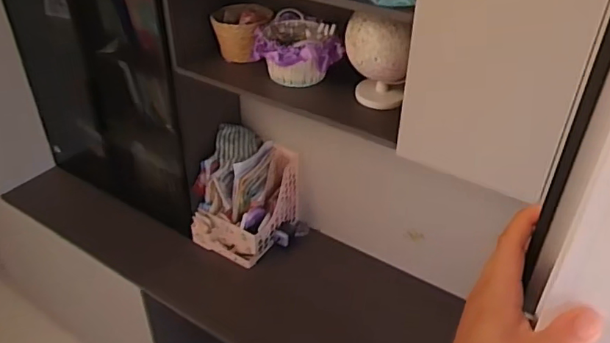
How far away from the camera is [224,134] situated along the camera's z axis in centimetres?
173.9

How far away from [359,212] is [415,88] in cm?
101.8

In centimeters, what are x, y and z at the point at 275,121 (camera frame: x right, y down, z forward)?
(-10.0, -16.8, 175.3)

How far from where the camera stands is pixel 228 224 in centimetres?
180.3

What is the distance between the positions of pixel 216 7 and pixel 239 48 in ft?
0.572

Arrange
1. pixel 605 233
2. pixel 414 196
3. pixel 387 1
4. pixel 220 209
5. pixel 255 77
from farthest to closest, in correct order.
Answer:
pixel 414 196 > pixel 220 209 > pixel 255 77 > pixel 387 1 > pixel 605 233

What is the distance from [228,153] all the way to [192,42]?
0.389 meters

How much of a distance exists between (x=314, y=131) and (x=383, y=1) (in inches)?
28.86

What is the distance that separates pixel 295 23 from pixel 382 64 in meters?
0.345

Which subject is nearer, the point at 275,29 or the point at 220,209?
the point at 275,29

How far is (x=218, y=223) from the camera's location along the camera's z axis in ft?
5.964

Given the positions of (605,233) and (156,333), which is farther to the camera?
(156,333)

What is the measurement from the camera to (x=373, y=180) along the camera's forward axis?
1954 millimetres

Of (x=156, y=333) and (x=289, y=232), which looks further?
(x=156, y=333)

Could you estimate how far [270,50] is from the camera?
4.289 ft

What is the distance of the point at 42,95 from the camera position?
2028mm

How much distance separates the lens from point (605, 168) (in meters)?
0.262

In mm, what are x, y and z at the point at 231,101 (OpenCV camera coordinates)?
(-244, -232, 1735)

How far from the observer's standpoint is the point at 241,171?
170.1cm

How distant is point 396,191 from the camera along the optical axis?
1991 millimetres

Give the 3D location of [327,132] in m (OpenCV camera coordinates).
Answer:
(0.074, -0.128, 1.738)

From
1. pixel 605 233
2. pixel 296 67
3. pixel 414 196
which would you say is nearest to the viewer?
pixel 605 233

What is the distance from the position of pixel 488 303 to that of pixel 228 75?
1.343 metres
